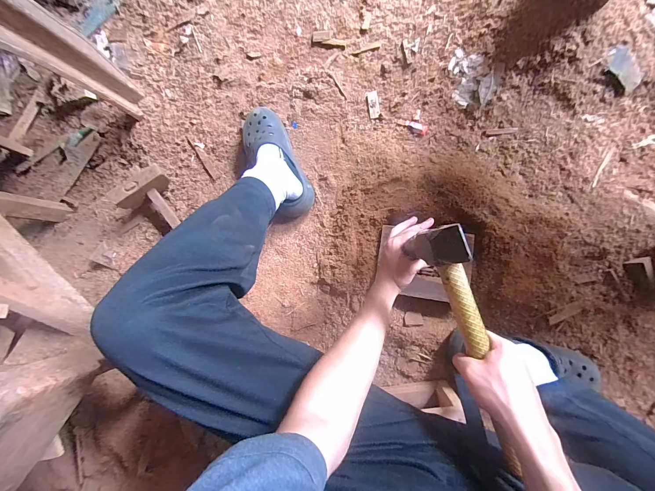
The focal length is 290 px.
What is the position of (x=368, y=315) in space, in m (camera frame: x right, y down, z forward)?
(0.058, 0.100, 0.411)

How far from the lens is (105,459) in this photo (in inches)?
26.51

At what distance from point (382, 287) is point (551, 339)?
399mm

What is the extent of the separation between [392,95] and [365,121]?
83 millimetres

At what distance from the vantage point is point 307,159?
694mm

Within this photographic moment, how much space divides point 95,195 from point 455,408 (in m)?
1.012

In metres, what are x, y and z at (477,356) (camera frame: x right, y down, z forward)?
(0.177, 0.131, 0.342)

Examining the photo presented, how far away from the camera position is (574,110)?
58.1 cm

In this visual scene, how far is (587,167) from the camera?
580 millimetres

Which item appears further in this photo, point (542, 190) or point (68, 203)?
point (68, 203)

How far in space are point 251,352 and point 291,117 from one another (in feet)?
1.863

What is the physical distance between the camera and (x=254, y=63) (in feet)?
2.391

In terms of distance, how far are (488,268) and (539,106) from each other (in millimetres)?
348

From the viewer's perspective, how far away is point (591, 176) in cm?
57.7

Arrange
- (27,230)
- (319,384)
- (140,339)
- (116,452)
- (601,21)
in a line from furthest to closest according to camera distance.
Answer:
(27,230) > (116,452) > (601,21) > (319,384) > (140,339)

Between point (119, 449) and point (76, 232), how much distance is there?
55.7 centimetres

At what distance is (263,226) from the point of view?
0.499m

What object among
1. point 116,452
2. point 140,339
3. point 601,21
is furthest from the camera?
point 116,452

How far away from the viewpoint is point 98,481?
70.4 centimetres

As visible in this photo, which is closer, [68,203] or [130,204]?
[130,204]

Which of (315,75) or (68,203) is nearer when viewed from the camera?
(315,75)

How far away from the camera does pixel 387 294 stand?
44.7cm

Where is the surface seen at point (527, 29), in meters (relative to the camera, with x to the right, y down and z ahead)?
(0.398, -0.431, 0.578)
